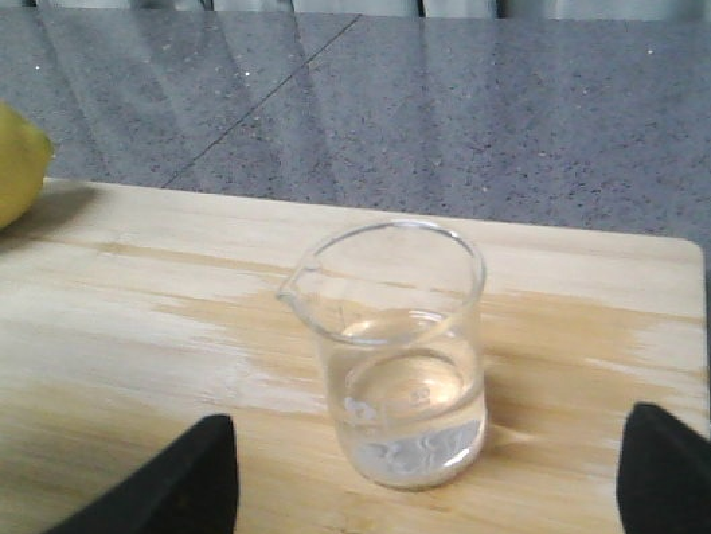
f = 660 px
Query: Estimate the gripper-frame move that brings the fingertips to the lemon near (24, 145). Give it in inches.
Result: 7in left, then 1in up, then 7in forward
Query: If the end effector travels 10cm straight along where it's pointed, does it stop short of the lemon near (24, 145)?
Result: yes
